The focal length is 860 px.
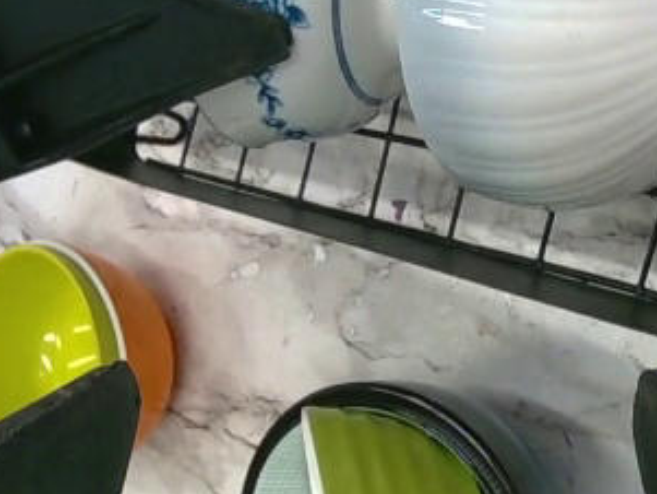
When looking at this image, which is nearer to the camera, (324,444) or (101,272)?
(324,444)

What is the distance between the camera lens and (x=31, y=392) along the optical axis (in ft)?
1.461

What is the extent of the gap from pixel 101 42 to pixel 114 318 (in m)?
0.169

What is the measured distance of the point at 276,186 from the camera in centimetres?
39.0

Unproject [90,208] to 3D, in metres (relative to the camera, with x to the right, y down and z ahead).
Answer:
(-0.126, -0.020, 0.474)

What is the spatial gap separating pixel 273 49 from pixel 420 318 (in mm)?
140

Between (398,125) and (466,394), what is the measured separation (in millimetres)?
111

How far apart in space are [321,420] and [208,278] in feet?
0.581

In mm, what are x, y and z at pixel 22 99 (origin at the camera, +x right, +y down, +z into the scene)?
(-80, -39, 236)

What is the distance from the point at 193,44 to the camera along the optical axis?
0.238 m

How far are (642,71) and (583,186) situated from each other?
1.37 inches

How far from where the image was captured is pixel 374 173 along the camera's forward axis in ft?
1.168

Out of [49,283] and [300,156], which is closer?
[300,156]

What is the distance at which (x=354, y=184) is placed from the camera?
14.25 inches

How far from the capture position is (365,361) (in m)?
0.360

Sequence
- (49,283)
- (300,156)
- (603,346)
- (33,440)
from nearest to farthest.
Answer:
(33,440) → (603,346) → (300,156) → (49,283)

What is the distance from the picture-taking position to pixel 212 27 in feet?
0.777

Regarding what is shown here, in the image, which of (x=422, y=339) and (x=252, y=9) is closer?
(x=252, y=9)

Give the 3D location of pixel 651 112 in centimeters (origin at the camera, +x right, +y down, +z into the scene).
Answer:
(7.2, -3.0, 18.6)

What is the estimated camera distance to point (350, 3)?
0.790ft

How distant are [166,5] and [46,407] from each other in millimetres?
138

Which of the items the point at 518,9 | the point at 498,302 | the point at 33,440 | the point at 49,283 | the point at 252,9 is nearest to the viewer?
the point at 33,440

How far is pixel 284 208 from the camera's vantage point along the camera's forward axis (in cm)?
38.2
